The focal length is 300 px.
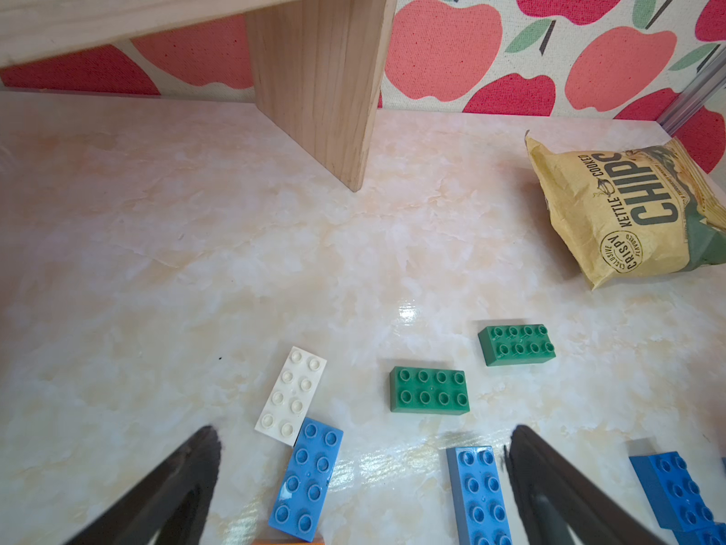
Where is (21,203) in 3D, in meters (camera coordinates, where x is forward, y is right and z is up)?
(0.312, -0.346, 0.066)

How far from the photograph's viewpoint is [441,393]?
0.257 m

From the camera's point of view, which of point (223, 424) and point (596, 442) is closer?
point (223, 424)

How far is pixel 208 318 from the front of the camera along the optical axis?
281 mm

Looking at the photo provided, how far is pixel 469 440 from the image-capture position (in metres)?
0.262

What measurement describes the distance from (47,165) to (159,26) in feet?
1.083

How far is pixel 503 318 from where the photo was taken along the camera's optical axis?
1.067 ft

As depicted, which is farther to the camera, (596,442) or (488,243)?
(488,243)

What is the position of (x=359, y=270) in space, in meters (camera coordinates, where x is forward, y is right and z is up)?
(0.329, -0.004, 0.002)

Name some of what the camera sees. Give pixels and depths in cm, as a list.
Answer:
- blue brick (306, 478): 21.5 cm
- white brick (291, 397): 24.0 cm

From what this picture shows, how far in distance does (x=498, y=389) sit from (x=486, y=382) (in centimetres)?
1.2

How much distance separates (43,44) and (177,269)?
21.1cm

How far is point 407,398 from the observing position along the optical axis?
0.835 feet

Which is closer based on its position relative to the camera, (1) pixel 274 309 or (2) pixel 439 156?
(1) pixel 274 309

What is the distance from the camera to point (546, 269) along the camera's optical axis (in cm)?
36.9

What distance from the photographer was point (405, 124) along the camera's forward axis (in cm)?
47.3

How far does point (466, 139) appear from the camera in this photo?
1.569 feet

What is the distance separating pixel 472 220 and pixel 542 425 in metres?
0.226
